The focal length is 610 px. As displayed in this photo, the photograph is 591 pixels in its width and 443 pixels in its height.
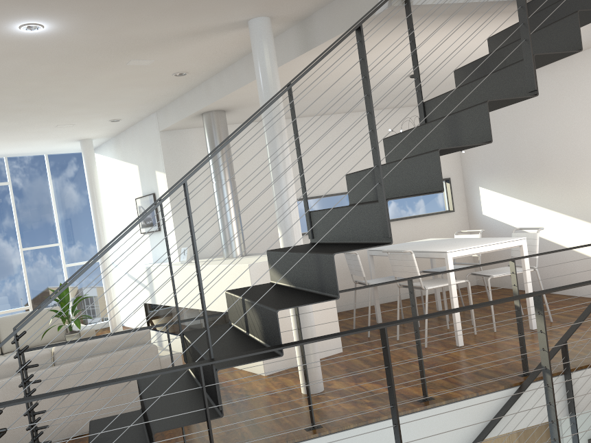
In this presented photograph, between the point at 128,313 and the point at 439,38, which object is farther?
the point at 128,313

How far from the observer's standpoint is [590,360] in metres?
3.79

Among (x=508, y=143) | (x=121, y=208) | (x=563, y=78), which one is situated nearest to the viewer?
(x=563, y=78)

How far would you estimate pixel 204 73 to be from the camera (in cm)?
502

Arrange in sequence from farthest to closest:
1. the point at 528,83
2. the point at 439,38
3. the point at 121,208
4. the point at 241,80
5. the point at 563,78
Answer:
1. the point at 121,208
2. the point at 563,78
3. the point at 241,80
4. the point at 439,38
5. the point at 528,83

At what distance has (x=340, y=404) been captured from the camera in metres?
3.59

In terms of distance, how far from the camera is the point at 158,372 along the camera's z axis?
1969 millimetres

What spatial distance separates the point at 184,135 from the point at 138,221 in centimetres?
445

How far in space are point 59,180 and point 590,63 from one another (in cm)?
632

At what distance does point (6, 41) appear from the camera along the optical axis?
140 inches

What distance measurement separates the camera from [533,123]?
6.11 metres

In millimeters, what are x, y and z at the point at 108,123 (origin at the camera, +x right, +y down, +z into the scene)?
(-2004, -1044, 6497)

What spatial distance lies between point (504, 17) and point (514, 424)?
2.51m

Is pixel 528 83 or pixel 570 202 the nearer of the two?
pixel 528 83

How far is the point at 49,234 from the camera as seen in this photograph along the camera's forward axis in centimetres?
791

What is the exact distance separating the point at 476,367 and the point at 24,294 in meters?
5.96

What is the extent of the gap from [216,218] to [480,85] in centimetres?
396

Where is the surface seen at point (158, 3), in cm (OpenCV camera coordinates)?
(-75, -119, 336)

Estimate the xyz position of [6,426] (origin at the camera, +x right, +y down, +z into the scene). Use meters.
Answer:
(-1.67, 1.19, 3.42)

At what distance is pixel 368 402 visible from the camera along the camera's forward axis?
3561mm

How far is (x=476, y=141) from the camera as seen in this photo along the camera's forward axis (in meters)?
2.55

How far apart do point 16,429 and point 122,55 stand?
250 cm

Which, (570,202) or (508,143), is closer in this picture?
(570,202)
